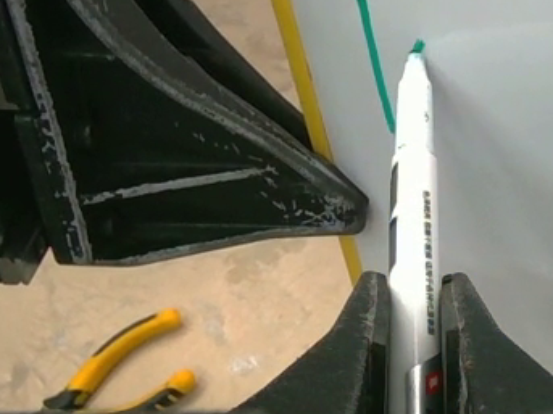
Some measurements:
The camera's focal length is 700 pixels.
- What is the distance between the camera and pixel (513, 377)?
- 9.0 cm
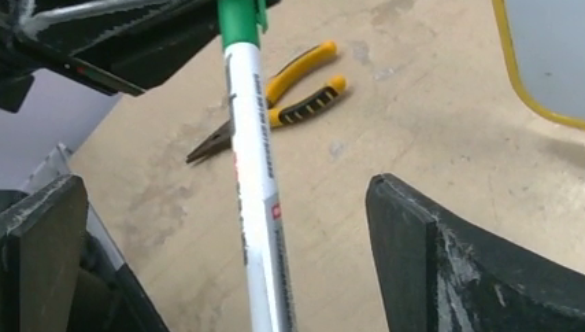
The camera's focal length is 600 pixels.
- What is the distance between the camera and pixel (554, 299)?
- 8.4 cm
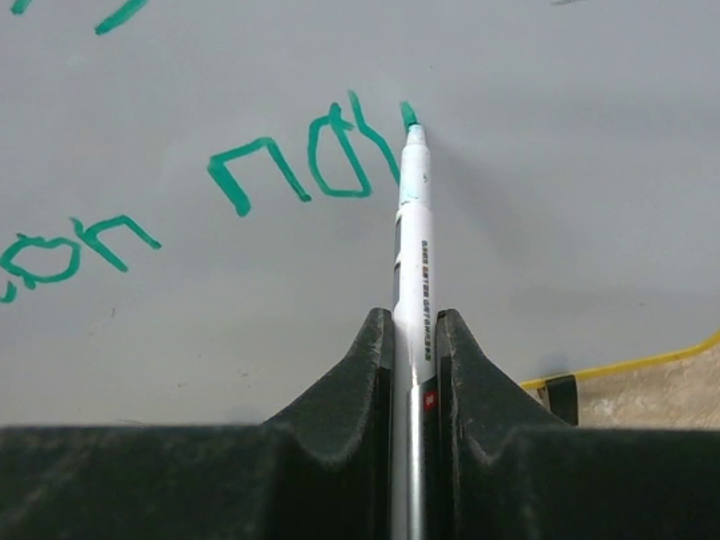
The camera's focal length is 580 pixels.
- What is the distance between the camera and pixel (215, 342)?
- 22.7 cm
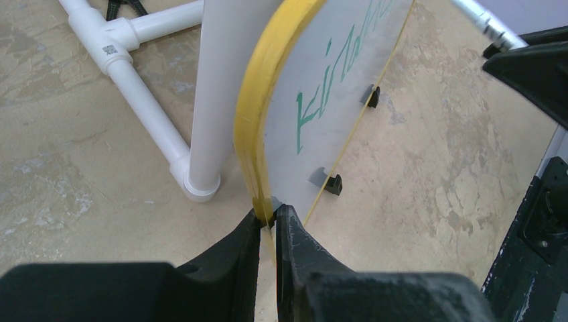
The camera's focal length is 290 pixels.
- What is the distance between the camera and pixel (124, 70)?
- 28.3 cm
